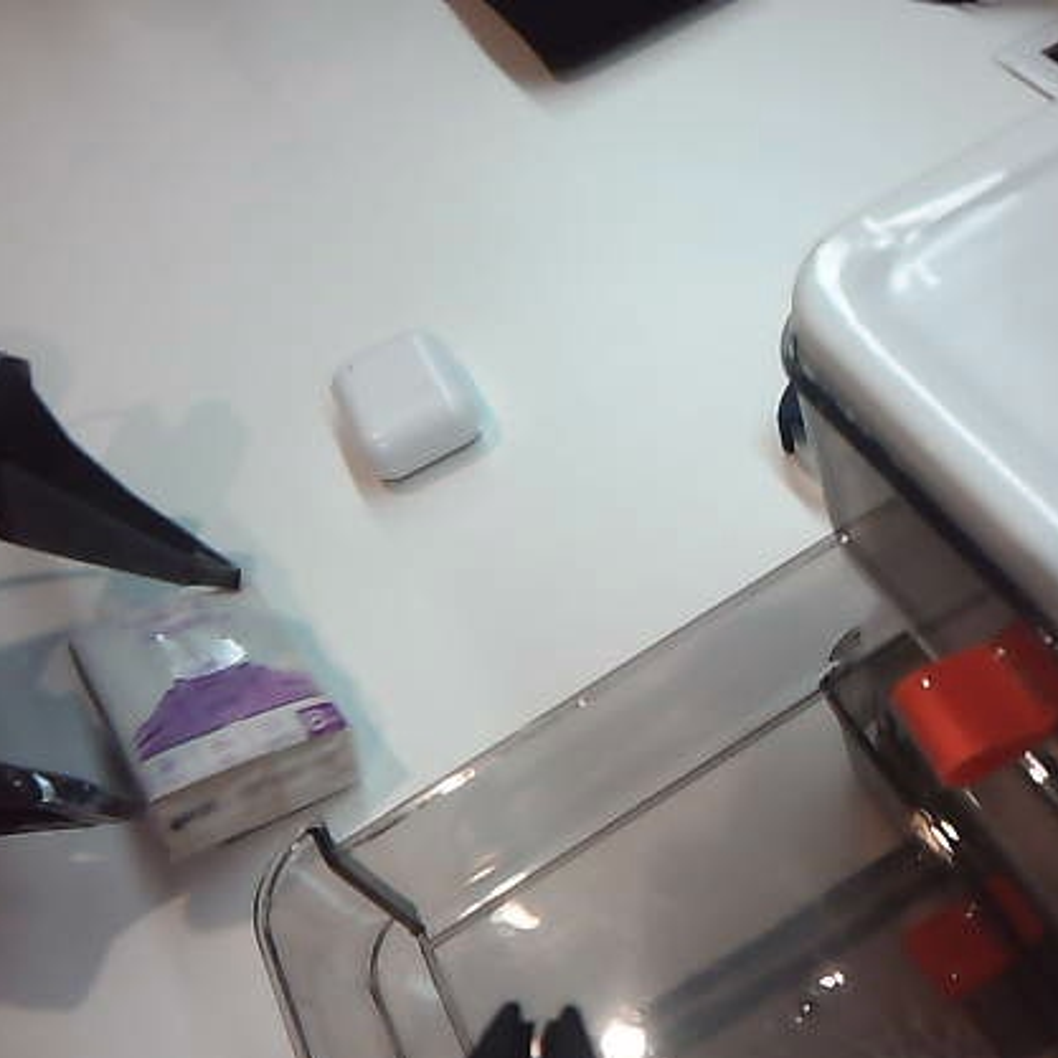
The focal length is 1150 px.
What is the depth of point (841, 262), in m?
0.169
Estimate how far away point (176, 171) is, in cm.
54.1
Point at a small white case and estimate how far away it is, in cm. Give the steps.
Position in the image: (409, 399)
Edges: (353, 428), (465, 373)
Size in the image = √((465 - 353)² + (428 - 373)²) = 125 px
Physical size ≈ 4.2 cm
Distance from the camera = focal length × physical size / size in the image = 1150 × 4.2 / 125 = 38.6 cm
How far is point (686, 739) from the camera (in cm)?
31.7
